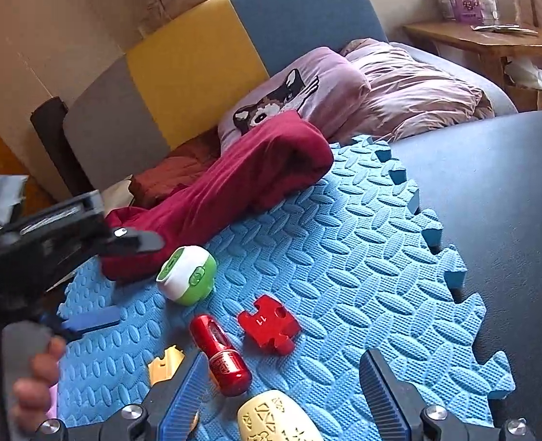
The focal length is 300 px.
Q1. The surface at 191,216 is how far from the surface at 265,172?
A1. 9.7 centimetres

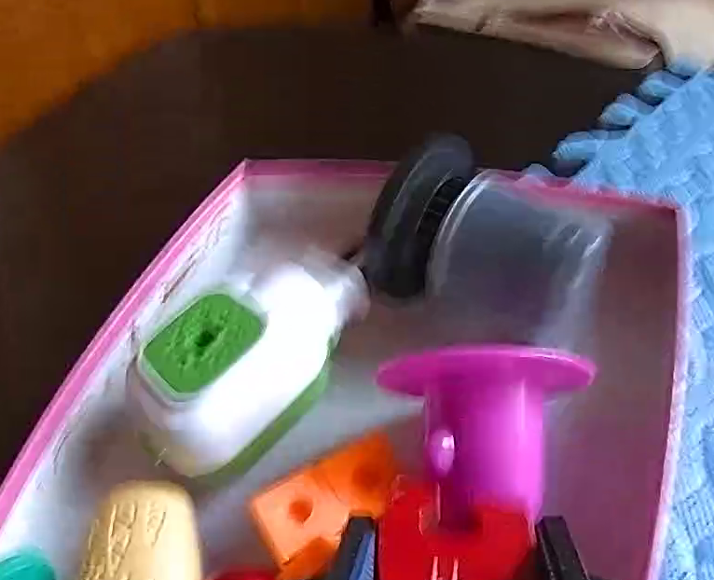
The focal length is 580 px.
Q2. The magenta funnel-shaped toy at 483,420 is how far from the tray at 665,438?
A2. 4.4 centimetres

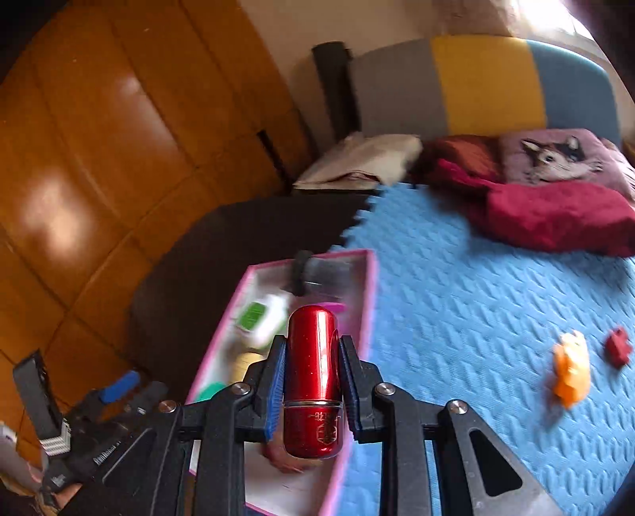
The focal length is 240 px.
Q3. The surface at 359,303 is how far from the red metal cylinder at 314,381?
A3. 18.8 centimetres

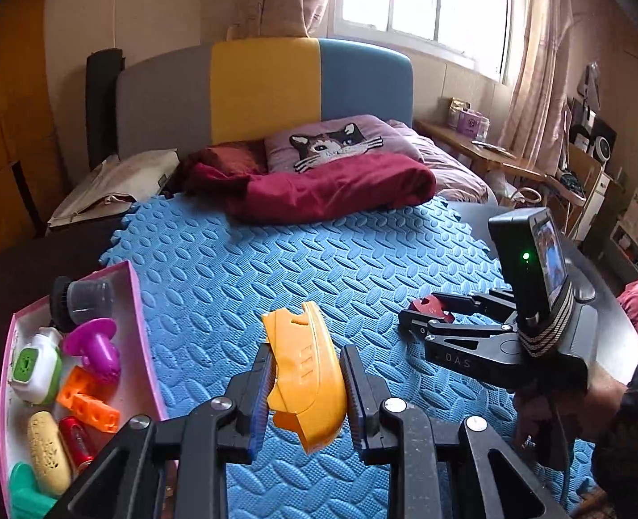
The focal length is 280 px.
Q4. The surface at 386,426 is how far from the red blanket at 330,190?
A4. 34.7 centimetres

